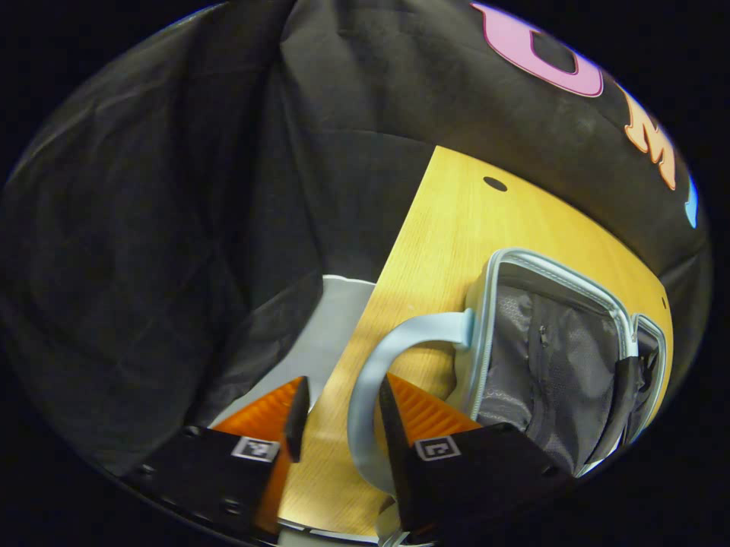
### Length of the straight line joining the table @ <469, 221> and the spot at pixel <261, 415>? Tell me briefly.
roughly 33.6 centimetres

### camera to the suitcase @ <544, 266> longer than camera to the table @ <469, 221>? Yes or no?
no

### Compute the depth of the spot at pixel <261, 415> in camera coordinates. Tell me briefly.
Around 8.2 centimetres.

